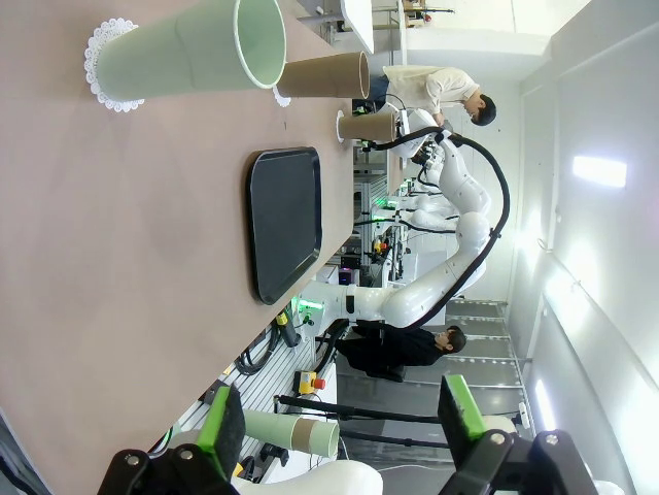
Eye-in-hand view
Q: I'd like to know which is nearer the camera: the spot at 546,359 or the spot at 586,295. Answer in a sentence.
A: The spot at 586,295 sits closer.
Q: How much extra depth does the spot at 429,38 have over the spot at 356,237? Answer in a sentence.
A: The gap is 58 centimetres.
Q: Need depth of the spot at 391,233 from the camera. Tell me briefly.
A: Somewhere near 304 centimetres.
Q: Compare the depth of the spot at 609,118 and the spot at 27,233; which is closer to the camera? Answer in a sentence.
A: That would be the spot at 27,233.
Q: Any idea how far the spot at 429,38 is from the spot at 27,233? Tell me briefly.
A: roughly 417 centimetres
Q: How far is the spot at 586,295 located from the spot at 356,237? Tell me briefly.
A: Roughly 200 centimetres.
